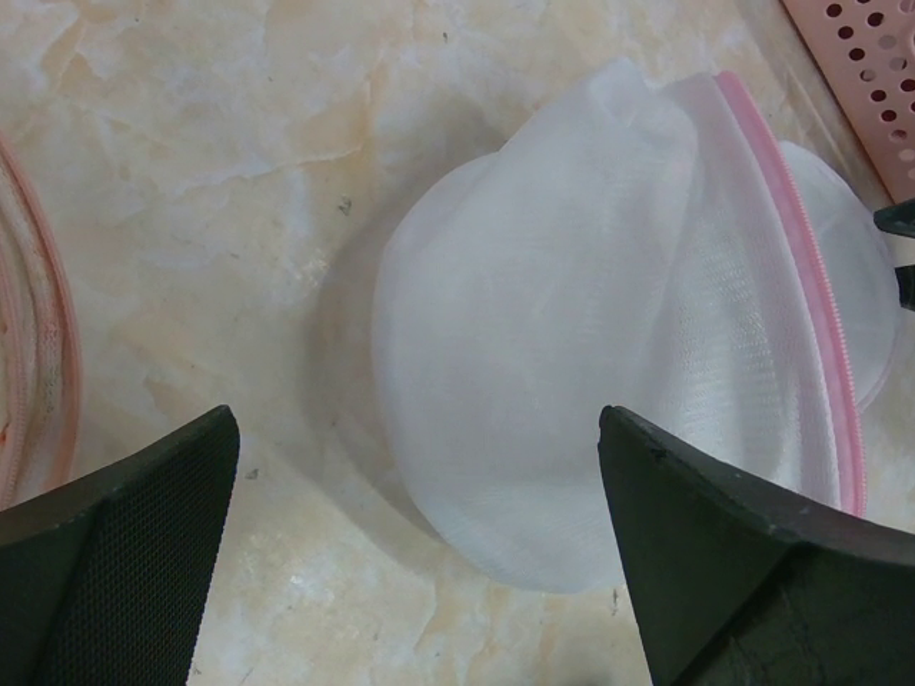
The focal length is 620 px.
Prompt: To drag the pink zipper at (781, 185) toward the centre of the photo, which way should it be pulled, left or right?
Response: left

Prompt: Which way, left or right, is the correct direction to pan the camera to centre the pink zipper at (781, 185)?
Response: right

